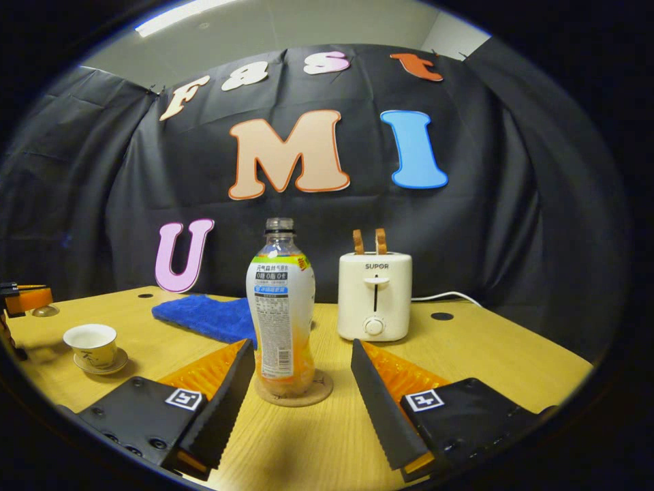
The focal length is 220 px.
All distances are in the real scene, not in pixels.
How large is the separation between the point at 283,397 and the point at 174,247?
29.72 inches

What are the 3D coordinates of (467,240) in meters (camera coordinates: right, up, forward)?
(0.401, 0.019, 0.527)

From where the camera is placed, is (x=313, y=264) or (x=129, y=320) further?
(x=313, y=264)

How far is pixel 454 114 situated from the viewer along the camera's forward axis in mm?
513

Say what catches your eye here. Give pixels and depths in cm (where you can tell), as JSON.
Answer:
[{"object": "rumpled blue towel", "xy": [203, 316], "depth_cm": 35.8}, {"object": "white toaster", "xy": [375, 295], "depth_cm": 33.4}, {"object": "wooden table", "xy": [506, 354]}]

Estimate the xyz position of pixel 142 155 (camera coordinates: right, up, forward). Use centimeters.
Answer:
(-95.0, 55.7, 73.7)

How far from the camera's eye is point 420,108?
0.541 m

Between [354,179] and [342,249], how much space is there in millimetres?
228

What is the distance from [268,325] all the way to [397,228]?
19.34 inches

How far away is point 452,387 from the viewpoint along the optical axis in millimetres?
65

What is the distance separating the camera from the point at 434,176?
0.544m

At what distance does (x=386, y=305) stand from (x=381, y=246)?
0.143m

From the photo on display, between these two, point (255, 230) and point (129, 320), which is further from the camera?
point (255, 230)

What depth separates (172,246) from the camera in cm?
66.9

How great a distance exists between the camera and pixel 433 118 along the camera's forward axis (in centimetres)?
53.4

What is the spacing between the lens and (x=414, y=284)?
57.3cm

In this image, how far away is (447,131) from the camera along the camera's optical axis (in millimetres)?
525

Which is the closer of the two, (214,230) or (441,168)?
(441,168)
